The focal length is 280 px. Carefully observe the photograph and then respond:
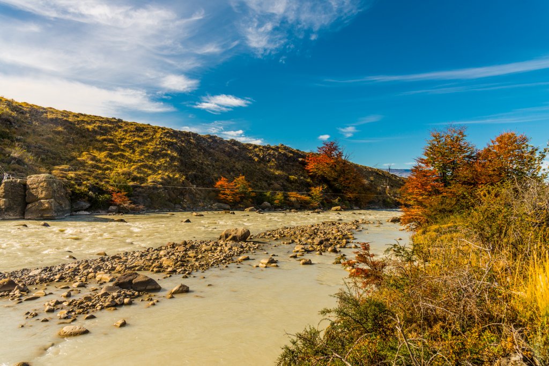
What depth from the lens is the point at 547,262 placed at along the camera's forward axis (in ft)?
14.5

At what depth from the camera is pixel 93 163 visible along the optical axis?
1358 inches

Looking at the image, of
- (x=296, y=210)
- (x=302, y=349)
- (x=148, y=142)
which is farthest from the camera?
(x=148, y=142)

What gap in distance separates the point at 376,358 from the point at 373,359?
7cm

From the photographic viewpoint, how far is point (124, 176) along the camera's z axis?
33.3 metres

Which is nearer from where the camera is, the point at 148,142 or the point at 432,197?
the point at 432,197

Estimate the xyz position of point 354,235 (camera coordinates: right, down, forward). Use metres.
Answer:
(5.25, 3.46, 18.53)

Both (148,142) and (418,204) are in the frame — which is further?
(148,142)

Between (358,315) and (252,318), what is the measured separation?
9.11 feet

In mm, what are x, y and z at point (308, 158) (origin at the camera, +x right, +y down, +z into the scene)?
(7185, -5092, 59312)

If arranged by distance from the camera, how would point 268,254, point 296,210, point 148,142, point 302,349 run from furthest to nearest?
1. point 148,142
2. point 296,210
3. point 268,254
4. point 302,349

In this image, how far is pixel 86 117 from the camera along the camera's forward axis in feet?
162

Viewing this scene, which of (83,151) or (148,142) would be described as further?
(148,142)

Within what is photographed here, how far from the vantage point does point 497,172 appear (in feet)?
44.2

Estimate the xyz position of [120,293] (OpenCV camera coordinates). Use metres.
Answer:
(-4.00, 2.88, 7.32)

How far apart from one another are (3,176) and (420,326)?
100ft

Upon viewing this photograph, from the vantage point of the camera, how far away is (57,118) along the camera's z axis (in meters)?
42.2

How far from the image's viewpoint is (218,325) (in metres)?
6.03

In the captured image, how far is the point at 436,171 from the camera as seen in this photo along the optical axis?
1678cm

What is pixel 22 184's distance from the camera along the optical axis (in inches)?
845

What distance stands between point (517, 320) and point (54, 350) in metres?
7.24

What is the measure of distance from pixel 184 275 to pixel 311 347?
20.8 ft

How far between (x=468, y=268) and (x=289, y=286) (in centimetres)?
517
